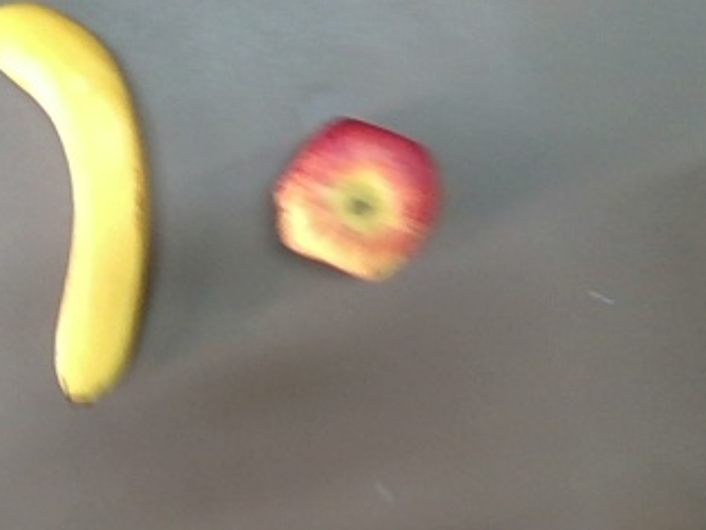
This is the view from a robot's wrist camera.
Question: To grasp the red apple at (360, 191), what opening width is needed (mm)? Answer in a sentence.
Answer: To fit around the red apple at (360, 191), the fingers should spread 65mm.

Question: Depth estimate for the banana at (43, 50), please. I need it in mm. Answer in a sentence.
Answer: The distance from the camera to the banana at (43, 50) is 380mm.

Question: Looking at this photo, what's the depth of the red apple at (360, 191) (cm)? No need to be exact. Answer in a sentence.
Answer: The distance between the lens and the red apple at (360, 191) is 36cm.

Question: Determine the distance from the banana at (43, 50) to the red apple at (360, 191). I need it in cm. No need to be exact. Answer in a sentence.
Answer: The direct distance between the banana at (43, 50) and the red apple at (360, 191) works out to 15cm.

